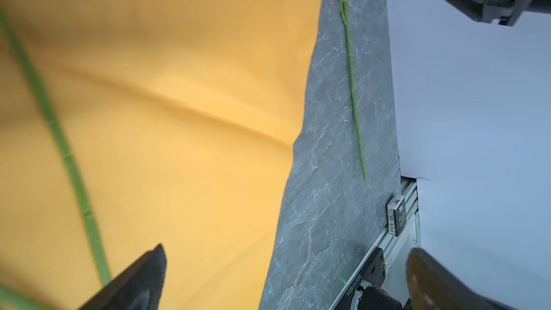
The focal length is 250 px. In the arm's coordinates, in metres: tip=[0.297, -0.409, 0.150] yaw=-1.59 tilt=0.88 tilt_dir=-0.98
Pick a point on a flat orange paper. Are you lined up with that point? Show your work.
Flat orange paper: at (171, 61)
Going straight down, the gripper lands at: (155, 196)
Gap right in the image ≈ 0.011 m
Gap up in the image ≈ 0.096 m
Image right, in the arm's axes = (cos(yaw), sin(yaw)) = (cos(-1.59), sin(-1.59)) = (-0.019, -1.000)
Image up, in the arm's axes = (-sin(yaw), cos(yaw)) = (1.000, -0.019)
Move = gap right × image right + gap up × image up = 0.011 × (-0.019, -1.000) + 0.096 × (1.000, -0.019) = (0.096, -0.013) m
Target = tip + move = (0.297, -0.409) + (0.096, -0.013) = (0.393, -0.422) m
Distance to move = √(0.096² + (-0.013)²) = 0.097 m
Lined up (within 0.02 m)? 0.097 ≥ 0.02, so no
